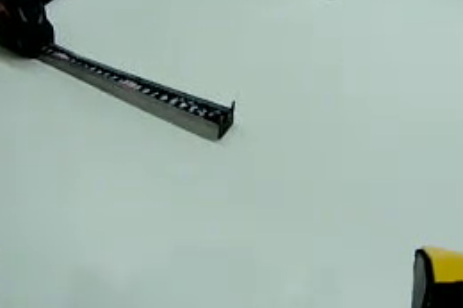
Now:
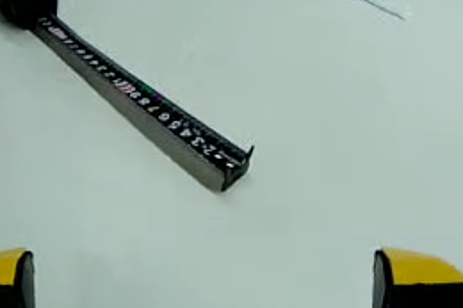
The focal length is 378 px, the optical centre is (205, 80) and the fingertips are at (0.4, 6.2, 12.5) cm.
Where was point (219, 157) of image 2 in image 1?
[212, 115]
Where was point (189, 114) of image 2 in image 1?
[182, 92]
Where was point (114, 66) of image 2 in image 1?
[115, 71]
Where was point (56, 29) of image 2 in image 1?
[58, 53]
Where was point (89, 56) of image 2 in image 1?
[93, 68]
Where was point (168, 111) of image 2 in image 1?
[166, 93]
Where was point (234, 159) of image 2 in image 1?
[222, 114]
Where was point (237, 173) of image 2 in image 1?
[228, 123]
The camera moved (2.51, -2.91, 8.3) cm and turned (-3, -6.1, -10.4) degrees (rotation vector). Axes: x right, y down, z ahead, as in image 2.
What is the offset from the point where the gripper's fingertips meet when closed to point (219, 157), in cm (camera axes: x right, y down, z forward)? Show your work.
In image 1: (212, 115)
Lens distortion: small
With the camera's turn undone = (212, 115) rotated by (3, 6.1, 10.4) degrees = (247, 100)
Shift in y = 100 - 157 = -57 px
Pixels from centre = 100 - 80 = 20 px
Depth = (focal length * move down - pixels from centre * move ahead) / shift = (378 * (-2.91) - 20 * 8.3) / (-57) = (-1099.98 - 166) / (-57) = -1265.98 / (-57) = 22.2 cm
Right of the camera = (x - centre x) * depth / focal length = (219 - 205) * 22.2 / 378 = 0.8 cm
Down from the camera = (y - centre y) * depth / focal length = (157 - 80) * 22.2 / 378 = 4.5 cm
Offset = (right, down, depth) - fingertips = (0.8, 4.5, 22.2) - (0.4, 6.2, 12.5) = (0.4, -1.7, 9.7) cm
Would closing now pinch that exact spot? no
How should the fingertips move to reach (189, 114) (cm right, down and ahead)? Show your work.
In image 1: (182, 92)
Lens distortion: small
With the camera's turn undone = (182, 92) rotated by (3, 6.1, 10.4) degrees = (222, 72)
Shift in y = 72 - 114 = -42 px
Pixels from centre = 72 - 80 = -8 px
Depth = (focal length * move down - pixels from centre * move ahead) / shift = (378 * (-2.91) - (-8) * 8.3) / (-42) = (-1099.98 - (-66.4)) / (-42) = -1033.58 / (-42) = 24.6 cm
Right of the camera = (x - centre x) * depth / focal length = (189 - 205) * 24.6 / 378 = -1.0 cm
Down from the camera = (y - centre y) * depth / focal length = (114 - 80) * 24.6 / 378 = 2.2 cm
Offset = (right, down, depth) - fingertips = (-1.0, 2.2, 24.6) - (0.4, 6.2, 12.5) = (-1.4, -4.0, 12.1) cm
Would closing now pinch that exact spot? no
